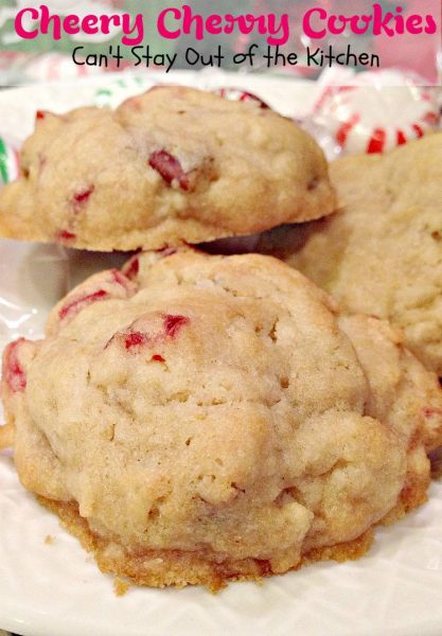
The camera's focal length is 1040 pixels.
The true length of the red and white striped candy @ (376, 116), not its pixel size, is 0.024 m.
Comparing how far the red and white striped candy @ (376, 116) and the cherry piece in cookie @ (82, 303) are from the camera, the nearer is the cherry piece in cookie.
